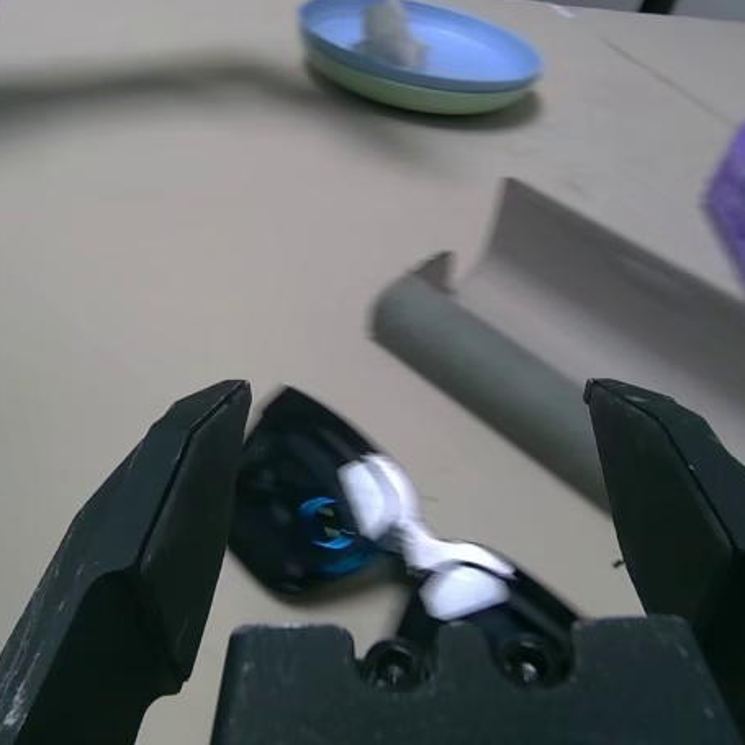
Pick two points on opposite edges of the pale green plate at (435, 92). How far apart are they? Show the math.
Actual size: about 14.2 cm
Edge pixels: (316, 71), (506, 105)
Apparent size = sqrt((506 - 316)^2 + (105 - 71)^2) = 193 px
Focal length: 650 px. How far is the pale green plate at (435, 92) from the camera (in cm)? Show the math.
Depth = focal length * actual size / apparent size = 650 * 14.2 / 193 = 47.8 cm
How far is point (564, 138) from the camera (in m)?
0.472
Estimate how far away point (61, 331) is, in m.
0.243
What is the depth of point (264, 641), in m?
0.061
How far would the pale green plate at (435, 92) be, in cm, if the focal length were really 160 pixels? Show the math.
Depth = focal length * actual size / apparent size = 160 * 14.2 / 193 = 11.8 cm
